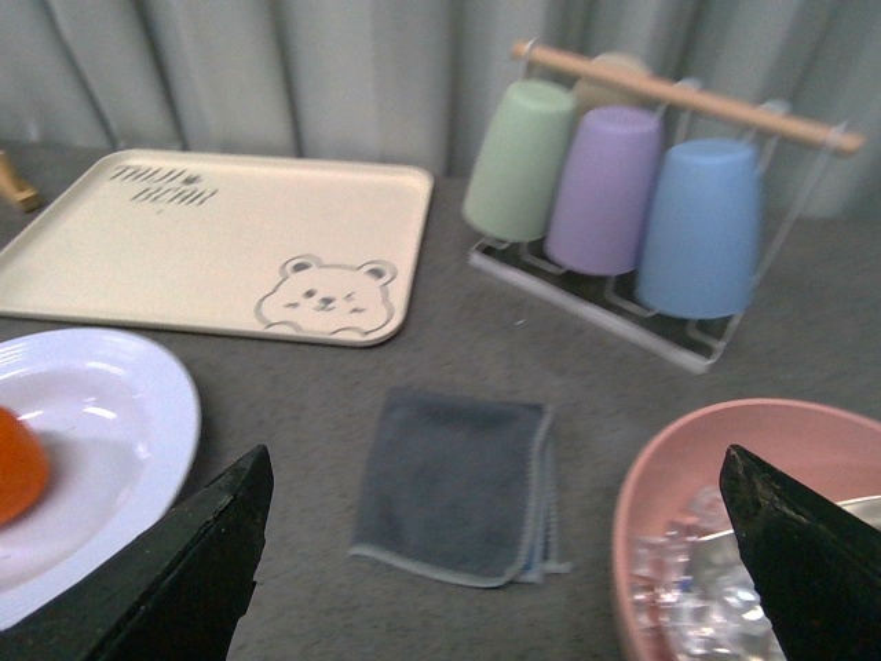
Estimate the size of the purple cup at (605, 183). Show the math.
Real size ≈ 12.0 cm
Edge pixels: (586, 273), (623, 106)
Size in the image = sqrt((623 - 586)^2 + (273 - 106)^2) = 171 px
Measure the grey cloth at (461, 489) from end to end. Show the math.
Real size ≈ 12.4 cm
Edge pixels: (364, 478), (555, 501)
Size in the image = sqrt((555 - 364)^2 + (501 - 478)^2) = 192 px
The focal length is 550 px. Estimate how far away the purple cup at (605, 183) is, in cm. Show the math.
Depth = focal length * real size / size in the image = 550 * 12.0 / 171 = 38.6 cm
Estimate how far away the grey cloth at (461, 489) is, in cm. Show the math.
Depth = focal length * real size / size in the image = 550 * 12.4 / 192 = 35.5 cm
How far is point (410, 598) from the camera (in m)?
0.31
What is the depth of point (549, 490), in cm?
35.0
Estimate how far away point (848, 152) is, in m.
0.34
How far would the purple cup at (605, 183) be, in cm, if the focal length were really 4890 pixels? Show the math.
Depth = focal length * real size / size in the image = 4890 * 12.0 / 171 = 343.2 cm
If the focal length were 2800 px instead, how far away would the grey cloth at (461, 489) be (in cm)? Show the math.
Depth = focal length * real size / size in the image = 2800 * 12.4 / 192 = 180.8 cm
